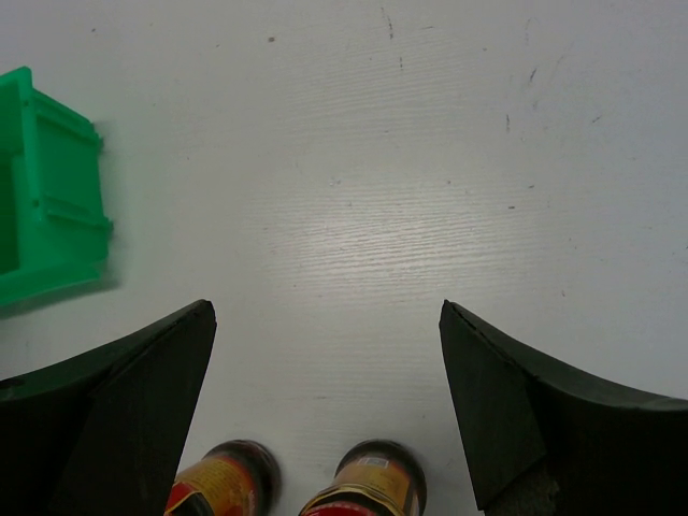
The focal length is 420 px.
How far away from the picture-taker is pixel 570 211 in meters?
0.31

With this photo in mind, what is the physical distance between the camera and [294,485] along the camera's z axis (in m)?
0.33

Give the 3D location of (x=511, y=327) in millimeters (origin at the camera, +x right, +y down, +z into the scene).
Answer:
(123, 47, 311)

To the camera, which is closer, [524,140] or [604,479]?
[604,479]

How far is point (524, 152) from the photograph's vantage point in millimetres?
326

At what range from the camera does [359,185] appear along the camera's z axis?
0.35 m

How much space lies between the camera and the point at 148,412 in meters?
0.10

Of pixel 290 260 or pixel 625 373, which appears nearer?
pixel 625 373

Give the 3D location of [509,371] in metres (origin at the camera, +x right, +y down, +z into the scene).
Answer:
(0.036, 0.023, 0.092)

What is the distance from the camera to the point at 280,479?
33.3 cm

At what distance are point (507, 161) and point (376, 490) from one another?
25.2 centimetres

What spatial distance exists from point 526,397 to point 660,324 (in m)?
0.28

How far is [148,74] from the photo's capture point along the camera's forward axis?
419 mm

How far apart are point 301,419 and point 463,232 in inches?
7.72

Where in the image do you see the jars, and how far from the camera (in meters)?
(224, 484), 0.271 meters

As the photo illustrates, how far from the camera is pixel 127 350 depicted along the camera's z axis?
93mm

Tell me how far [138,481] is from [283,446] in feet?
0.86

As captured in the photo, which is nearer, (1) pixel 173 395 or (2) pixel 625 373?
(1) pixel 173 395
